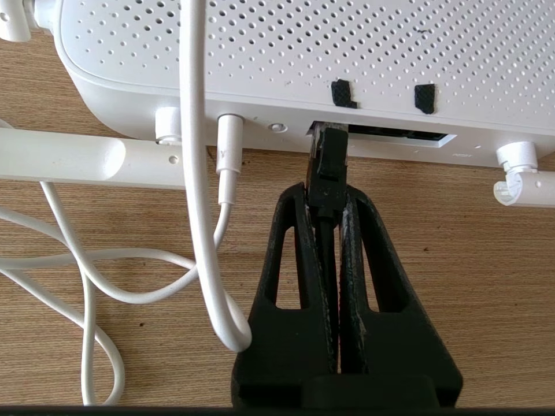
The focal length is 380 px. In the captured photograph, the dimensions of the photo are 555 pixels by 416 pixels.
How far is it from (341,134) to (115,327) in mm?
103

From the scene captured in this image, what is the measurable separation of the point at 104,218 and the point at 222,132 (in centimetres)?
5.5

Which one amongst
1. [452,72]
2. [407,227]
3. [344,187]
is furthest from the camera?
[407,227]

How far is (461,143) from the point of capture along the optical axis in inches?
5.96

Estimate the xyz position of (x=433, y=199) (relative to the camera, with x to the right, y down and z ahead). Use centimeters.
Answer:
(7.2, -0.4, 16.9)

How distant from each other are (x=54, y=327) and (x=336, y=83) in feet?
0.421

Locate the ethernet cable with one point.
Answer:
[328, 161]

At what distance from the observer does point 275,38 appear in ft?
0.424

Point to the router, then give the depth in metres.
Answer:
[325, 63], 0.131 metres

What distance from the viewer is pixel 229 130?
0.129m

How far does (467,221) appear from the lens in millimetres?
169

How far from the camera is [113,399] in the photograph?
125mm

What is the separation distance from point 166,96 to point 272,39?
0.041 meters

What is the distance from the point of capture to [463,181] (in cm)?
17.5

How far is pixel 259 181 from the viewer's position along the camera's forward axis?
154 millimetres

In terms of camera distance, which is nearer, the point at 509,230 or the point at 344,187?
the point at 344,187

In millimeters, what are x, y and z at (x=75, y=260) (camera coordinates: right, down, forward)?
(-72, 19, 134)

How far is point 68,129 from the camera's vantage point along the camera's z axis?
0.147 m

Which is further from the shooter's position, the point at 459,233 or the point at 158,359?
the point at 459,233
